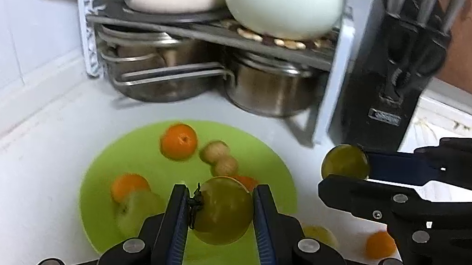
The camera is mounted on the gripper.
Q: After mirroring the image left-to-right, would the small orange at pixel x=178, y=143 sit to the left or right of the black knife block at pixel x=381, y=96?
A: Right
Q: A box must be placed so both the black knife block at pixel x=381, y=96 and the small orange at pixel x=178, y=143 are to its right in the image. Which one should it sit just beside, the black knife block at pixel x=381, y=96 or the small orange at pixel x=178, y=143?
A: The small orange
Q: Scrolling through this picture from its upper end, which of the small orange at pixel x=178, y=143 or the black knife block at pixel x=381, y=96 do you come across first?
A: The black knife block
